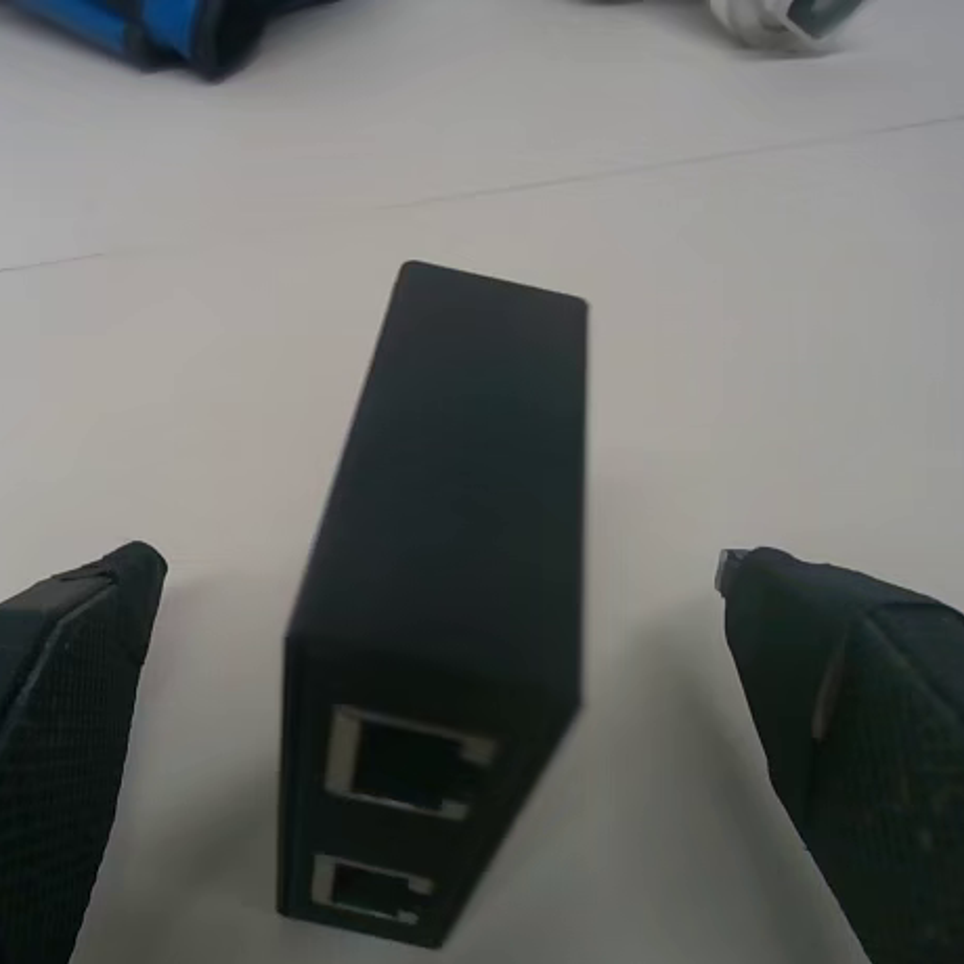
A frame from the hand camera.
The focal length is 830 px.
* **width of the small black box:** 0.021 m.
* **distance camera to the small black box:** 0.061 m.
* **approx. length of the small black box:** 0.072 m.
